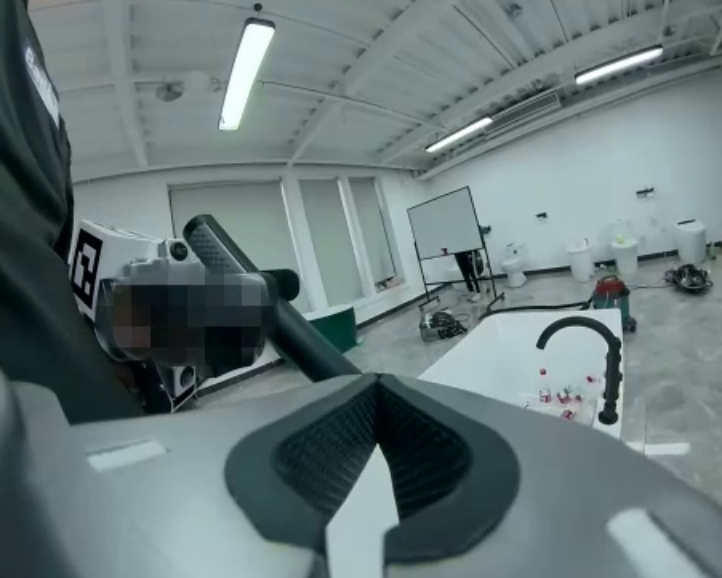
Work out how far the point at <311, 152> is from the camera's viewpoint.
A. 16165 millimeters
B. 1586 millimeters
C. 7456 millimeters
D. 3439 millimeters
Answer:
D
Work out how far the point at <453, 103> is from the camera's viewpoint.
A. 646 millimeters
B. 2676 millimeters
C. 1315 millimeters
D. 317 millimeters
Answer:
B
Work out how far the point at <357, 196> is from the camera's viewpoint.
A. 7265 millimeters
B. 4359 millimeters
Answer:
B
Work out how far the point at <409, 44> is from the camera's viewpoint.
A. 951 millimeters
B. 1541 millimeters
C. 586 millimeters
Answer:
B
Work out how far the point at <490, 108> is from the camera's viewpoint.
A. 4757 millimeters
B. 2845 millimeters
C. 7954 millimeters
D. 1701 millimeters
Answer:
B
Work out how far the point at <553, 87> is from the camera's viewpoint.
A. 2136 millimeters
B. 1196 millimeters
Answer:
A
